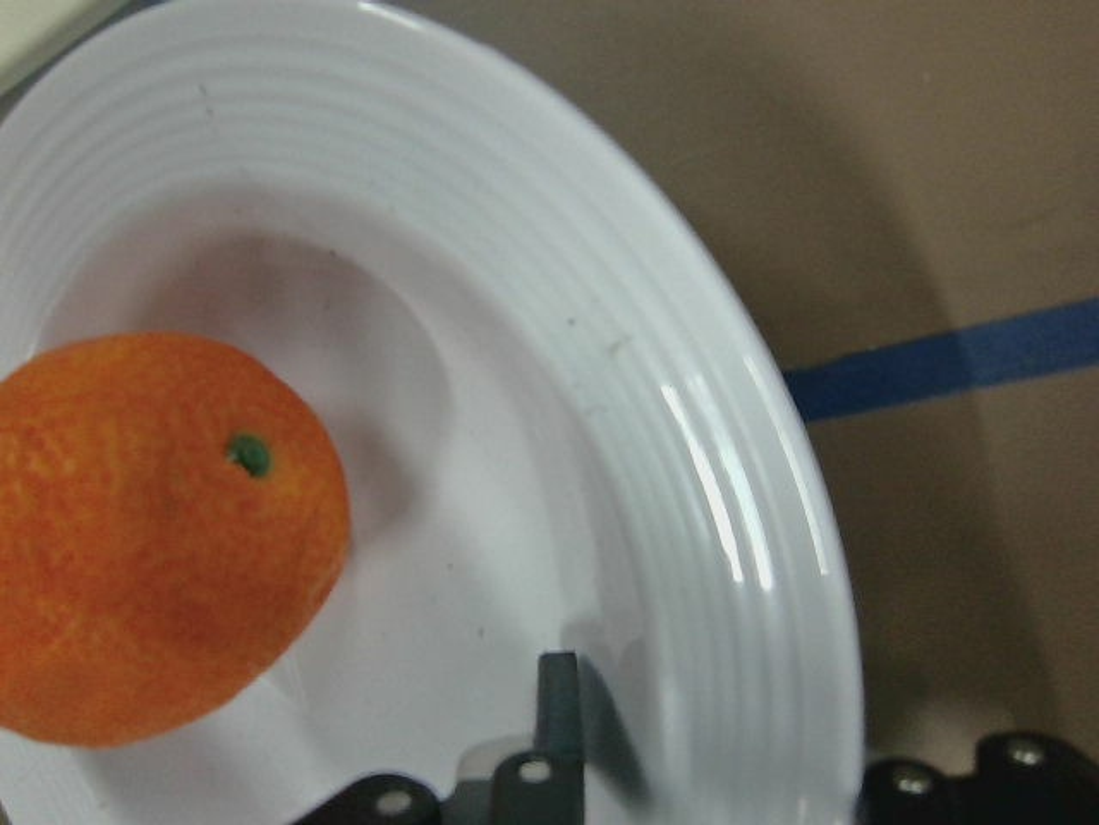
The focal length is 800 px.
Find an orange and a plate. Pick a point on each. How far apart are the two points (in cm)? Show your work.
Orange: at (177, 523), depth ≈ 12.0 cm
Plate: at (330, 188), depth ≈ 13.3 cm
Offset across the image ≈ 5.7 cm
Depth offset = 13.3 - 12.0 = 1.3 cm
Distance = sqrt(offset across the image^2 + depth offset^2) = sqrt(5.7^2 + 1.3^2) = 5.8 cm
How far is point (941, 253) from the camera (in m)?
0.123
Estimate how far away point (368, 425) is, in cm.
16.0
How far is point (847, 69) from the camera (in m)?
0.125
